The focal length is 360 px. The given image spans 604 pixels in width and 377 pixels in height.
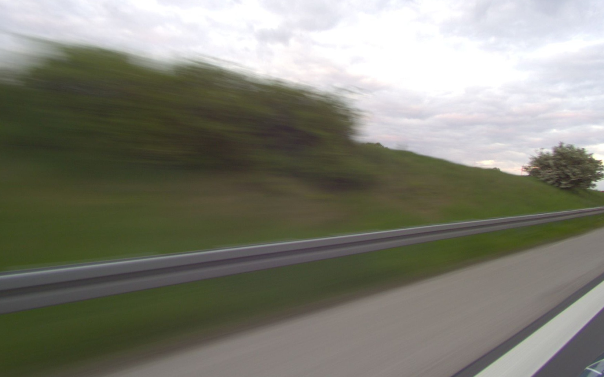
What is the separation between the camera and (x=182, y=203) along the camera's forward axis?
330 inches

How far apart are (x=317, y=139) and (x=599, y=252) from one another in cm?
879

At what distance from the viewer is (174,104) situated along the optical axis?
31.9ft

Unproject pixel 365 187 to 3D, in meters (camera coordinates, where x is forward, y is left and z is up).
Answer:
(13.69, -2.37, 0.05)

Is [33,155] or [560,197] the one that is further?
[560,197]

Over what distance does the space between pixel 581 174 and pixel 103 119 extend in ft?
123

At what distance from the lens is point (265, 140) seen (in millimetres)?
12055

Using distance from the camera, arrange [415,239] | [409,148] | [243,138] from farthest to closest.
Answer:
[409,148], [243,138], [415,239]

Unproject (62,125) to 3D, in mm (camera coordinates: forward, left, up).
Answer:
(8219, 5387, 1357)

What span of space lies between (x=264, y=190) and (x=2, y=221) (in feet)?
20.4

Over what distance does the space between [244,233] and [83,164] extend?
4.05m

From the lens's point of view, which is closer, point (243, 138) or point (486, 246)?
point (486, 246)

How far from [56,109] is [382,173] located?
12.1 m

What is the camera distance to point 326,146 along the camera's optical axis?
1335cm

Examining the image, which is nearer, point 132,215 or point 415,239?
point 415,239

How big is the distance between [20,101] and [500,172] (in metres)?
29.5

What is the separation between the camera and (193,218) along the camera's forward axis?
815 cm

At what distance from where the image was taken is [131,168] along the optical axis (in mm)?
9099

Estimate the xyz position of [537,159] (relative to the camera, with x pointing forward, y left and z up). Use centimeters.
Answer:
(3419, -2219, 264)

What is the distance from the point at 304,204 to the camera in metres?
10.9

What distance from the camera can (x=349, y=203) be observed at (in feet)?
40.0

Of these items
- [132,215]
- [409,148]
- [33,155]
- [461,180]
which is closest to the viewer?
[132,215]

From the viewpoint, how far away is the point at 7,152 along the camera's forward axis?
7876 mm
